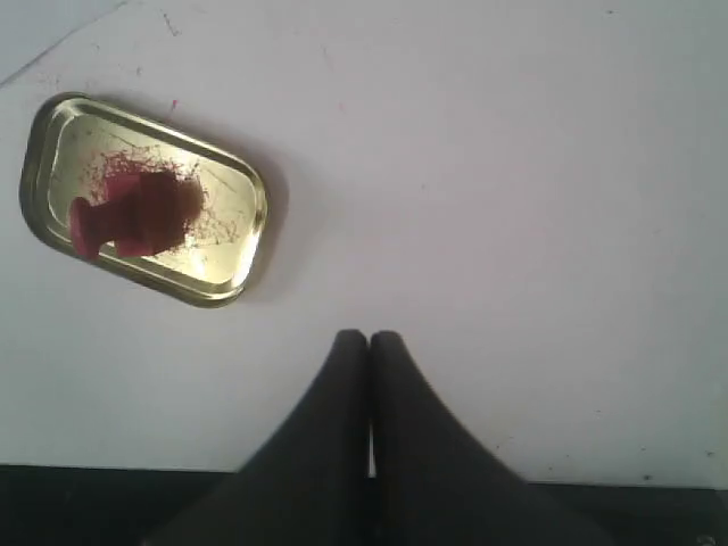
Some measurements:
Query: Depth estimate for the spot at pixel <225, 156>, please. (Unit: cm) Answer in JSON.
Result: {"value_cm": 28.0}
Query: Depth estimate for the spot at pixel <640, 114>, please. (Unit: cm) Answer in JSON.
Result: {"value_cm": 24.6}
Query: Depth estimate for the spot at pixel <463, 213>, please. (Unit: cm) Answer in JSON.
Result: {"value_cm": 26.7}
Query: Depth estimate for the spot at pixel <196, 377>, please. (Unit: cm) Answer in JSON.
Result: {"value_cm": 30.9}
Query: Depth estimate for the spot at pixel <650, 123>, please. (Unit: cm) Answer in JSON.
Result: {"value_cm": 24.6}
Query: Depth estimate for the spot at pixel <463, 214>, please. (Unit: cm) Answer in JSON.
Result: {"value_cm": 26.7}
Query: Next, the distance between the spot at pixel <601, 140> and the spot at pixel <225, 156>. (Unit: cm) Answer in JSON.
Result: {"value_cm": 17.6}
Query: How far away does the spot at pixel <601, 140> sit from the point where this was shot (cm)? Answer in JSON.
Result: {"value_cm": 25.1}
